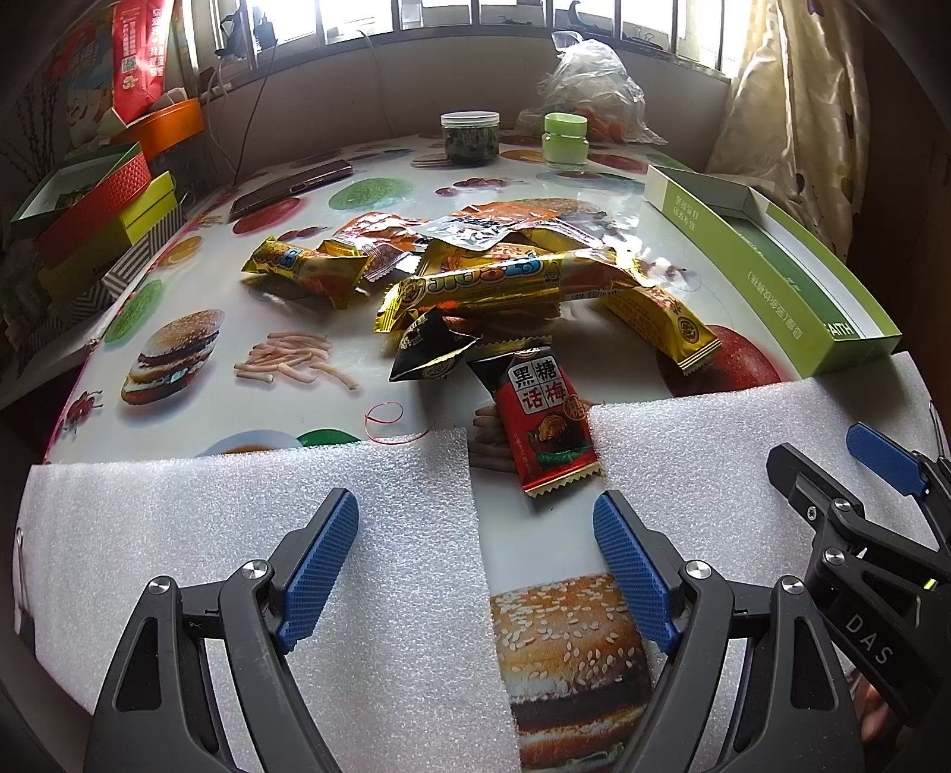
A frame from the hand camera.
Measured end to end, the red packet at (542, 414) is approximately 53 millimetres.
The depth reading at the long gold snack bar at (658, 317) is 159 millimetres.
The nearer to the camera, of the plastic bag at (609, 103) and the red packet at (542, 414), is the red packet.
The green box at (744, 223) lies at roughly 275 millimetres from the camera.
